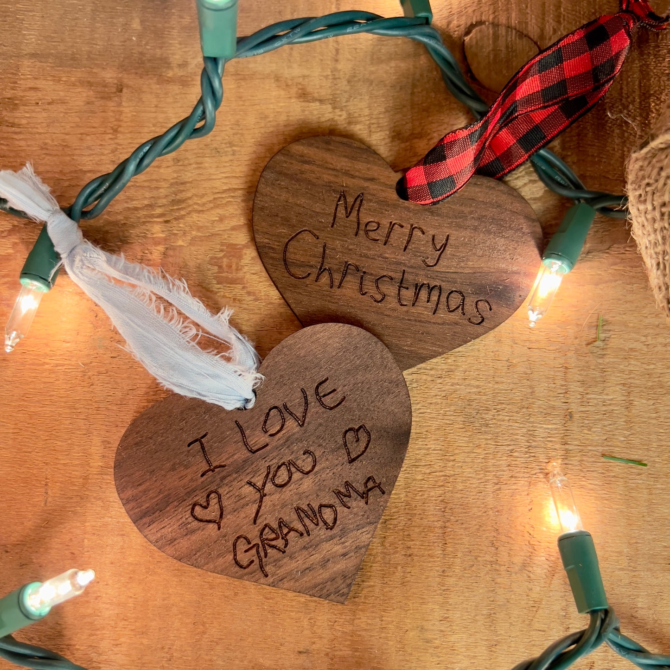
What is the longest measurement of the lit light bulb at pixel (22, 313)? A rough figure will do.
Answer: ~2 centimeters
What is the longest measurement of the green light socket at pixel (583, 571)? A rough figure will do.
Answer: ~2 centimeters
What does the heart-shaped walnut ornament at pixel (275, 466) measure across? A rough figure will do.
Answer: ~9 centimeters
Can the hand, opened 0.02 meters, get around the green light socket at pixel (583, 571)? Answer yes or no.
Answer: yes
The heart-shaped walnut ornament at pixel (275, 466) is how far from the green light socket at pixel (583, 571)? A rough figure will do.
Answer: ~9 centimeters
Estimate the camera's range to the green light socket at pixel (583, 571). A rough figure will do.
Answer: ~26 centimeters
